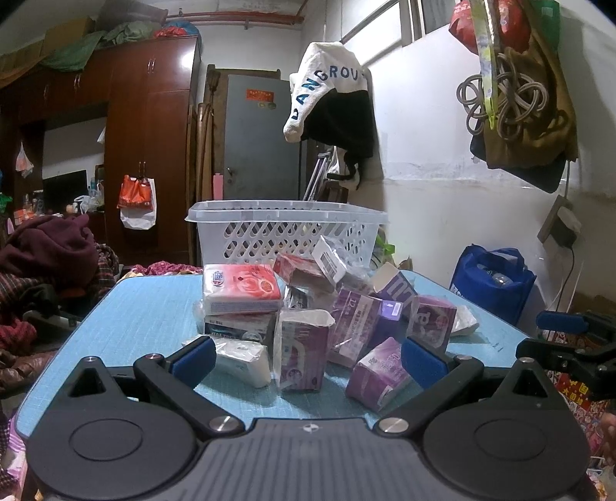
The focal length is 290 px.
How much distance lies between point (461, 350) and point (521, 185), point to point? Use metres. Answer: 0.65
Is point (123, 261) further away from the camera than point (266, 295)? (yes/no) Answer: Yes.
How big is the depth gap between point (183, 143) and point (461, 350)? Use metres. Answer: 1.79
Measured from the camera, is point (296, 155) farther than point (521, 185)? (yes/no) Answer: Yes.
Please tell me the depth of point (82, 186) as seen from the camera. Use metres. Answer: 2.07
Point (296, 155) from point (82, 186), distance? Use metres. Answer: 2.22
